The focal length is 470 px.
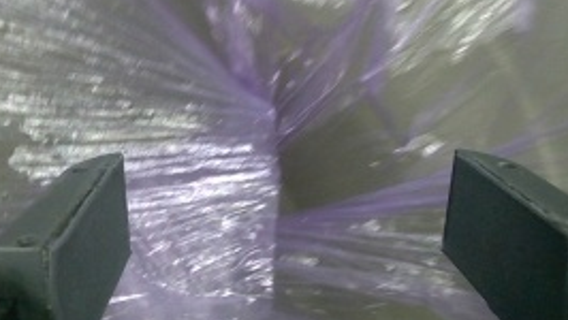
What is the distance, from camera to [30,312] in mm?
70

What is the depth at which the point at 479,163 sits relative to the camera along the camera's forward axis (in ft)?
0.294

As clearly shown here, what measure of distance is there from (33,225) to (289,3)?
0.104 metres

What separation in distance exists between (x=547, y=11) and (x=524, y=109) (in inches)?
0.95

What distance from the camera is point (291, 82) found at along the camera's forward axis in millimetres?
167

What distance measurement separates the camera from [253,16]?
15.5 centimetres

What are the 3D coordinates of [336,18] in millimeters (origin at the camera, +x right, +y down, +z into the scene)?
(16, -45, 147)

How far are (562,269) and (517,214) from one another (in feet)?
0.038

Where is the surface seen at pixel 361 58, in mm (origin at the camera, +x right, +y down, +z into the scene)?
(24, -32, 148)

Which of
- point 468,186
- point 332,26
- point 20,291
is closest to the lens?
point 20,291

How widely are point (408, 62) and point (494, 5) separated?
2.6 centimetres

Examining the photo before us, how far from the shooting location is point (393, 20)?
0.137 metres

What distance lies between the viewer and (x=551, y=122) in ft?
0.389

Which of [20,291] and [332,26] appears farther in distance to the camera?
[332,26]

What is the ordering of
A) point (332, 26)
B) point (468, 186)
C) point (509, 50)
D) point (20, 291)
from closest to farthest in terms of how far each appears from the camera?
point (20, 291)
point (468, 186)
point (509, 50)
point (332, 26)

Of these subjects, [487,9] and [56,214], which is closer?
[56,214]

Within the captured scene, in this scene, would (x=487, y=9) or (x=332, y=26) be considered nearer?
(x=487, y=9)

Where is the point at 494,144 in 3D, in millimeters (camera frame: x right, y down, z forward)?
(51, -4, 118)

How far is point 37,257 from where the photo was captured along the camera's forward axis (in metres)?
0.069

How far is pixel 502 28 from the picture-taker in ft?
0.405

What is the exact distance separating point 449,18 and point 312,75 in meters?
0.049

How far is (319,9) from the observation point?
0.481 feet
